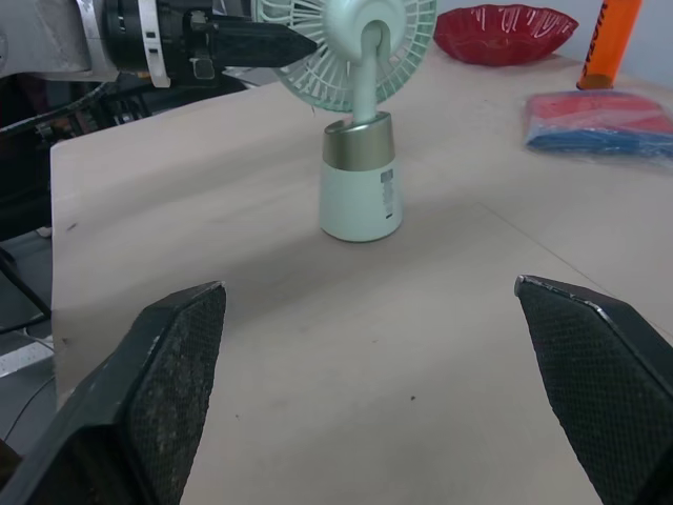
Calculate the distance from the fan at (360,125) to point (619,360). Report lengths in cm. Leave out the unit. 27.8
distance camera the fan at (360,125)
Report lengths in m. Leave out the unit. 0.317
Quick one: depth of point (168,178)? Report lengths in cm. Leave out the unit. 47.9
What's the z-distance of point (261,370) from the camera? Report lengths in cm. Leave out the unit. 27.7
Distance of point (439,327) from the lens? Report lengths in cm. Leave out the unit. 28.9
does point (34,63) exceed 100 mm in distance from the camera Yes
